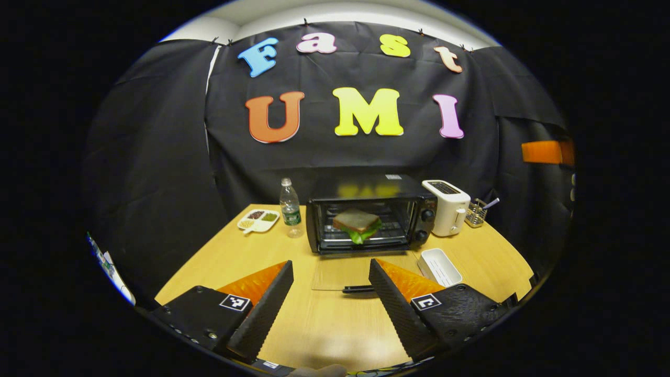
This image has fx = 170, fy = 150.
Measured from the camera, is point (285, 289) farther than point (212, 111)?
No.
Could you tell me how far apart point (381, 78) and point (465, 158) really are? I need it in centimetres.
About 64.3 centimeters.
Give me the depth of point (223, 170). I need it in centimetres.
About 75.0 centimeters.
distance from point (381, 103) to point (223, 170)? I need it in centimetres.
About 88.9 centimeters.
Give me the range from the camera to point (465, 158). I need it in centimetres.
About 67.8 centimeters.
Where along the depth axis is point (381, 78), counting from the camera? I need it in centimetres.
About 61.1 centimeters.
